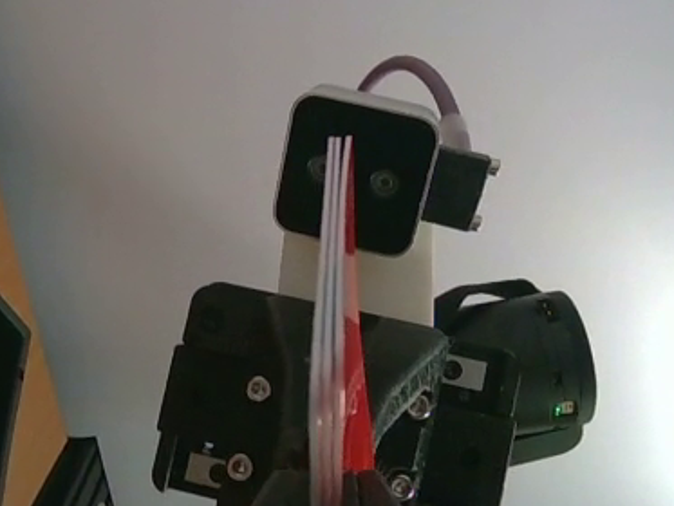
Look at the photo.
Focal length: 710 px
The depth of point <432, 458> is 8.4 inches.
For point <514, 71> versus point <508, 423>, the deeper object is point <514, 71>.
Of point <394, 20> and point <412, 494>, the one in front from the camera's view is point <412, 494>.
The estimated depth of point <550, 40> from the camera is 25.4 inches.
The camera sees point <474, 273> at a depth of 28.1 inches.
